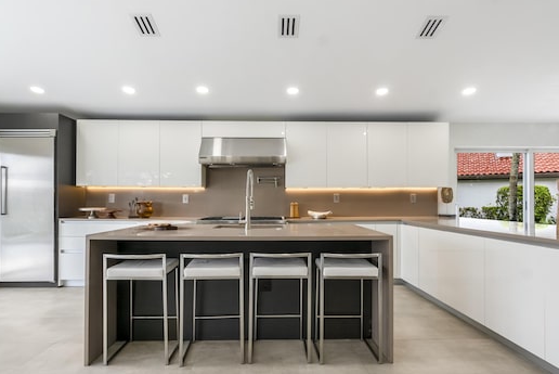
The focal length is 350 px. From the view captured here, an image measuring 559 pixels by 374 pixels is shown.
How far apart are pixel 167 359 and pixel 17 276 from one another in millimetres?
3292

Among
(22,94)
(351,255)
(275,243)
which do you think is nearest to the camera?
(351,255)

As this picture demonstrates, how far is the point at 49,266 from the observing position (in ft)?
14.4

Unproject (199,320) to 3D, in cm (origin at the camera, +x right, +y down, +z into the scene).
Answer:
(-61, 103, 265)

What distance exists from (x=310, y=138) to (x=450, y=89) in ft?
5.86

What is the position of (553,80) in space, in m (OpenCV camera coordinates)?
(3.01, -1.16, 3.89)

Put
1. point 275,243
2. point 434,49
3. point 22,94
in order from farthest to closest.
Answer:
point 22,94 → point 434,49 → point 275,243

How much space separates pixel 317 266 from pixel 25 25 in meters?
3.13

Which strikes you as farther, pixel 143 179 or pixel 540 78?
pixel 143 179

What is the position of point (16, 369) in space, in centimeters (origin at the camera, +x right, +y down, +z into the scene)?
(-168, 116, 220)

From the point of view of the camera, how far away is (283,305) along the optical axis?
2677mm

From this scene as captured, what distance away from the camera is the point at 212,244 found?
2.69 metres

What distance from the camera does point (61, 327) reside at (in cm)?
296

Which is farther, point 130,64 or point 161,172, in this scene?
point 161,172

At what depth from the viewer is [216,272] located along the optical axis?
2.23 meters

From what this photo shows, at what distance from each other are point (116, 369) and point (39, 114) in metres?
3.66

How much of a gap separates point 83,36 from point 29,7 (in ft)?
1.41

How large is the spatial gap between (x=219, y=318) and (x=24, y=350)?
55.1 inches

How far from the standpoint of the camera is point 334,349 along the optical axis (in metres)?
2.48

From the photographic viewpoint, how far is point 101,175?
4777 mm

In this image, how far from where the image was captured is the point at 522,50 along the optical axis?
10.9ft

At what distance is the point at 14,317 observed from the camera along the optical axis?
3256 mm
